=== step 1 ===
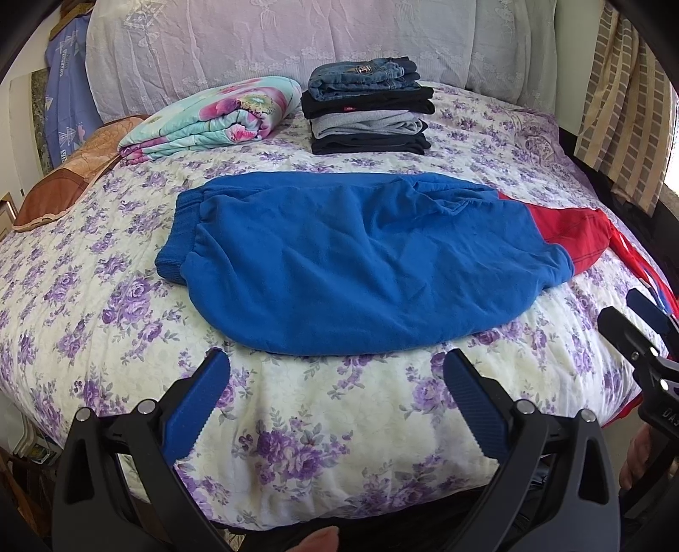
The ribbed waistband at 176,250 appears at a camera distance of 0.191 m.
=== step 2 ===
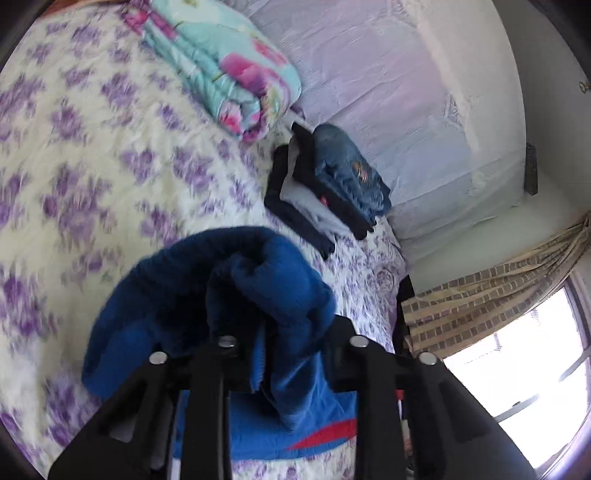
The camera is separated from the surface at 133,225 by 0.167 m.
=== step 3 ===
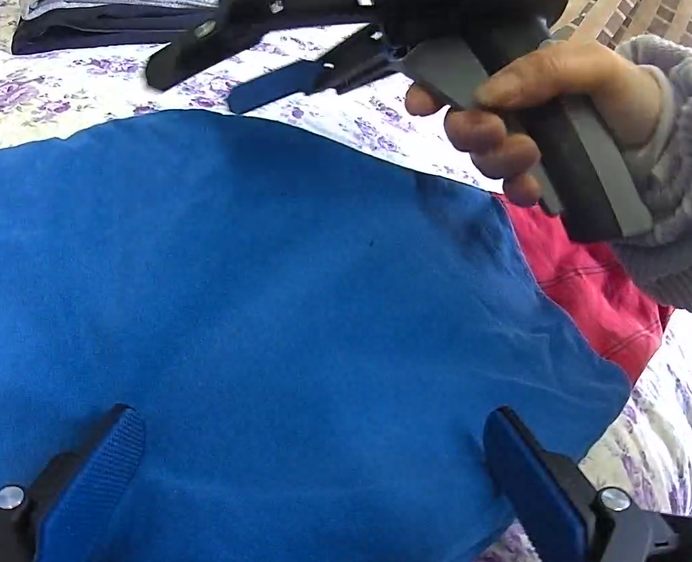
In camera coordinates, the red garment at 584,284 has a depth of 0.226 m.
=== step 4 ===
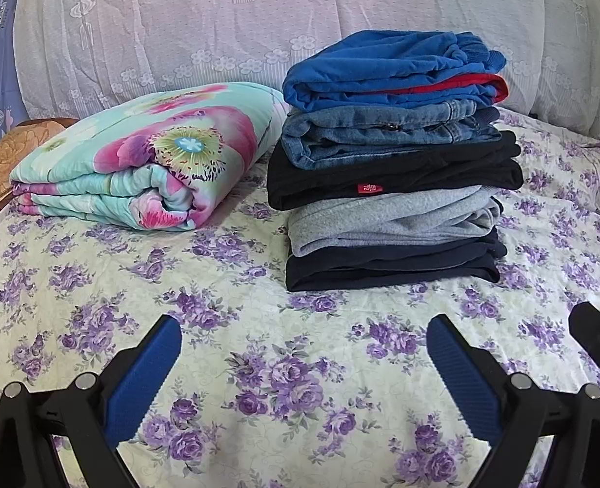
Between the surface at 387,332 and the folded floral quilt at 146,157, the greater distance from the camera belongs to the folded floral quilt at 146,157.
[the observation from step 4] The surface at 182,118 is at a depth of 0.371 m.
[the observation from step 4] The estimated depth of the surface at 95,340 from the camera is 0.187 m.
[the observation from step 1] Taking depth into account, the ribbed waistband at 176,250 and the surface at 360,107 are 0.430 m apart.
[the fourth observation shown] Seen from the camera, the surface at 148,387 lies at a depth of 0.077 m.
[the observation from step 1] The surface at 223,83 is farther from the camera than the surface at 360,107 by 0.246 m.
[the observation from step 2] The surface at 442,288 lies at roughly 0.881 m from the camera.
